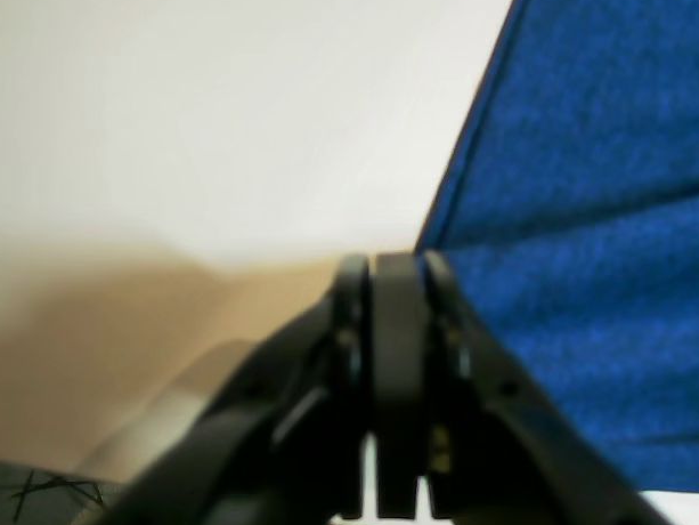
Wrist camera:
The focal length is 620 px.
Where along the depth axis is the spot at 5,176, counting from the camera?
15.4 centimeters.

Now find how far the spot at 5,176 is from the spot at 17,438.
6.2 centimeters.

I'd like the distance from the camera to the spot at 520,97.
17.5 centimeters.

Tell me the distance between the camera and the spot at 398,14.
17.2 centimeters.

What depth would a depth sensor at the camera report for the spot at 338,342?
9.4 centimeters.

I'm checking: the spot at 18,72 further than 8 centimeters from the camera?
Yes.

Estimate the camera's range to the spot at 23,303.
15.1 centimeters.

